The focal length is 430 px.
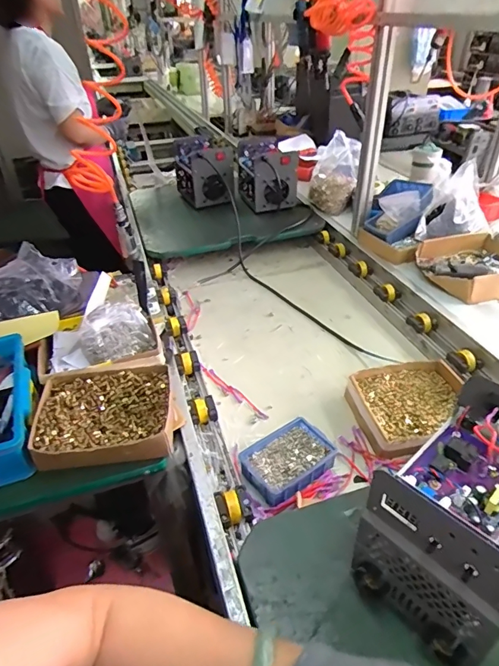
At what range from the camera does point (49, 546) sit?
870 millimetres

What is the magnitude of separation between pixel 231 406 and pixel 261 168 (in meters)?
0.877

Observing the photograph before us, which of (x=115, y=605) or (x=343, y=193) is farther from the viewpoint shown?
(x=343, y=193)

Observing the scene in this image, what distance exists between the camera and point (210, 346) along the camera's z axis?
1060 mm

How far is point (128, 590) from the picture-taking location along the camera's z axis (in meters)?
0.411

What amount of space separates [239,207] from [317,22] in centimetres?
63.5

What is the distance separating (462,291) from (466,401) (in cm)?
56.8

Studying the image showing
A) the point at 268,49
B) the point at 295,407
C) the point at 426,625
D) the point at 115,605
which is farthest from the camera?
the point at 268,49

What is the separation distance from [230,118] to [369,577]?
260.8 centimetres

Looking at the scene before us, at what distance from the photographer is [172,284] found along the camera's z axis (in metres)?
1.280

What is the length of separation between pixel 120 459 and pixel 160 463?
0.201 feet

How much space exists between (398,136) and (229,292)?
1.644 m

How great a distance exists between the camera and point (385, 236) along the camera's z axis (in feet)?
3.976

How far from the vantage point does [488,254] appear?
1171 millimetres

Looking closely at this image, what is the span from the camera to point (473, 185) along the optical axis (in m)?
1.161

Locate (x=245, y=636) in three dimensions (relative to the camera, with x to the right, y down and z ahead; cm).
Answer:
(-0.3, 26.4, 37.6)

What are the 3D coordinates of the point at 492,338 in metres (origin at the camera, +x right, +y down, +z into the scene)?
(0.526, 0.011, 0.934)

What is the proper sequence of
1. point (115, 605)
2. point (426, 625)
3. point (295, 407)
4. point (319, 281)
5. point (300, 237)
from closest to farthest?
point (115, 605) < point (426, 625) < point (295, 407) < point (319, 281) < point (300, 237)

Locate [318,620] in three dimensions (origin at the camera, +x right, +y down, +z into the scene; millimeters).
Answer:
(79, 327, 493)

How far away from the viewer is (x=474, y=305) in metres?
1.014

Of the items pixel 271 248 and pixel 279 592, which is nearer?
pixel 279 592

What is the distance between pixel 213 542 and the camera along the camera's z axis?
22.69 inches

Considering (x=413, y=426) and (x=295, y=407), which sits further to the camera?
(x=295, y=407)
